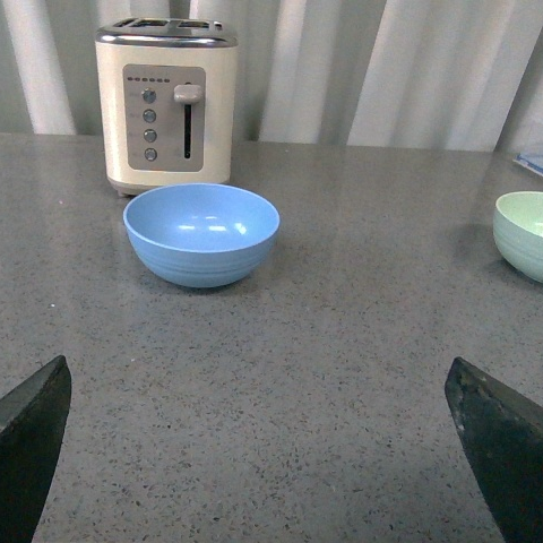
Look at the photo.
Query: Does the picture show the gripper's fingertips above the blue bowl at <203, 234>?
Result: No.
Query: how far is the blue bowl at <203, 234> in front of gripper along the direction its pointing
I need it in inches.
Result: Approximately 13.2 inches.
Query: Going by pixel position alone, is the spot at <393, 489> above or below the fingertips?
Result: In the photo, the spot at <393, 489> is below the fingertips.
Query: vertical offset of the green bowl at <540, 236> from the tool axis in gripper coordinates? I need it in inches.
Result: You'd move 3.6 inches down.
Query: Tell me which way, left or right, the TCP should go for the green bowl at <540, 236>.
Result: Right, that's it.
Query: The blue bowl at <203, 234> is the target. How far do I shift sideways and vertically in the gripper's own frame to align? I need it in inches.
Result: Shift 0.7 inches left and 4.7 inches down.
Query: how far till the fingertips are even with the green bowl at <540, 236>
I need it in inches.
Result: Still 10.6 inches.
